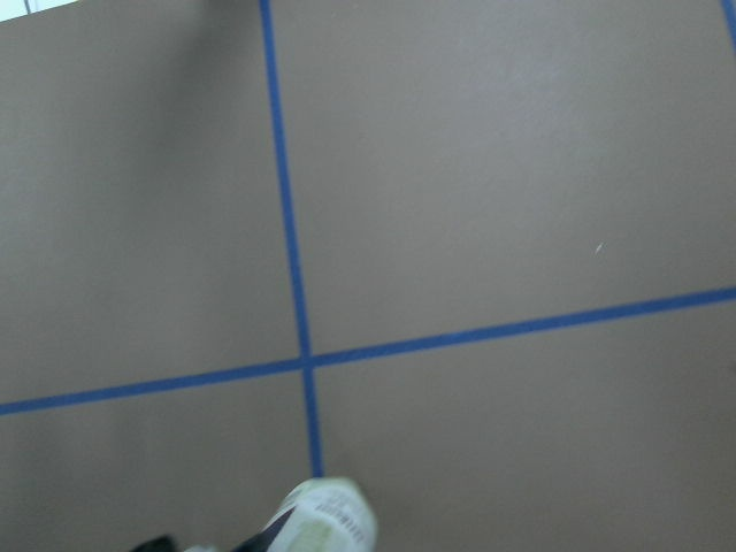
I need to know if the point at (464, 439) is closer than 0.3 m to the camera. No
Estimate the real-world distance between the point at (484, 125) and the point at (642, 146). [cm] Roughly 12.8 cm.
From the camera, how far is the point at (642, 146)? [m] The depth is 0.435 m.
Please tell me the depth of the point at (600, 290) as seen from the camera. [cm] The point at (600, 290) sits about 42.3 cm away.
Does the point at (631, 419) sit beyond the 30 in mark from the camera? No
